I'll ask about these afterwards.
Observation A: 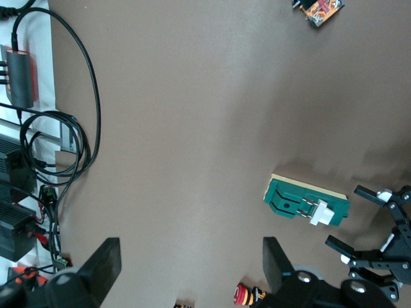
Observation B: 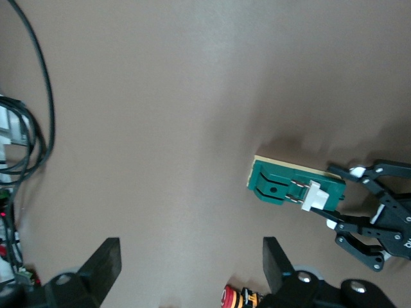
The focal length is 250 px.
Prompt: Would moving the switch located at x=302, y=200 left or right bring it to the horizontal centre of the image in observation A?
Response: left

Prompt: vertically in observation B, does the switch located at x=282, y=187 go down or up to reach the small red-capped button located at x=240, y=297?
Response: down

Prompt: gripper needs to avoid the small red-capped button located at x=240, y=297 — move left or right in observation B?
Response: left

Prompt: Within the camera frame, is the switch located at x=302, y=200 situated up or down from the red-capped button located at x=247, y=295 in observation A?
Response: up

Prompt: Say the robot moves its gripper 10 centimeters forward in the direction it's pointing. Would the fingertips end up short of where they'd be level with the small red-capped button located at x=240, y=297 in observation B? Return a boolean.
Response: true

